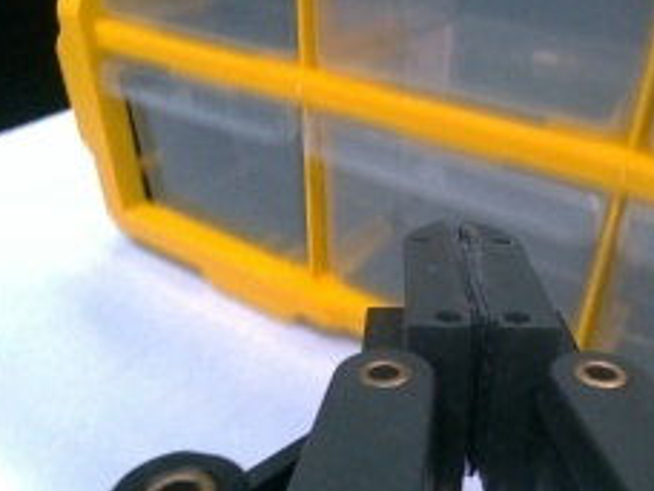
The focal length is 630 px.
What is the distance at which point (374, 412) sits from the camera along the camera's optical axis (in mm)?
67

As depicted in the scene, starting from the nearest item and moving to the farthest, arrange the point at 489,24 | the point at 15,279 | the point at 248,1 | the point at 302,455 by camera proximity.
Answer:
the point at 302,455, the point at 489,24, the point at 248,1, the point at 15,279

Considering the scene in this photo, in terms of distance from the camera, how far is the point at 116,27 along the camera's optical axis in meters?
0.293

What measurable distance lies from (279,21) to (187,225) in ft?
0.427

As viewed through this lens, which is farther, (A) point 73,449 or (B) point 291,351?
(B) point 291,351

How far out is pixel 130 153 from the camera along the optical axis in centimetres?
33.8

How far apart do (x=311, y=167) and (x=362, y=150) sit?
34 mm

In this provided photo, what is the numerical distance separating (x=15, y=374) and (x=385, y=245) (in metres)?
0.167

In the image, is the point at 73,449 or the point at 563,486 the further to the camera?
the point at 73,449

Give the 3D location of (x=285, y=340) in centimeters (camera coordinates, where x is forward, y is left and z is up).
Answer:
(29.3, 1.8, -4.4)

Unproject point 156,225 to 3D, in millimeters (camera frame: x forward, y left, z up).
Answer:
(336, 87, 10)

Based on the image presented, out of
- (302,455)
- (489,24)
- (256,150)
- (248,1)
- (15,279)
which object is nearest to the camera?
(302,455)

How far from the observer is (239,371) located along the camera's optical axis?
27.8 centimetres

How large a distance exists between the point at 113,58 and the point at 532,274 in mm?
261

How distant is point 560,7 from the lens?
173 mm

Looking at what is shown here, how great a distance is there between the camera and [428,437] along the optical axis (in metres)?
0.062

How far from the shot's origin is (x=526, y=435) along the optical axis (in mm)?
82

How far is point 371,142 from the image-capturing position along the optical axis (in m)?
0.226

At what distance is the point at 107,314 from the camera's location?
0.314m

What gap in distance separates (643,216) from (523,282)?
4.15 inches

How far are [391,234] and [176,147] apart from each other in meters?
0.126

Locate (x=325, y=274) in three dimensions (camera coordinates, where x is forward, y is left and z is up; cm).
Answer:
(28.5, 0.0, -1.3)
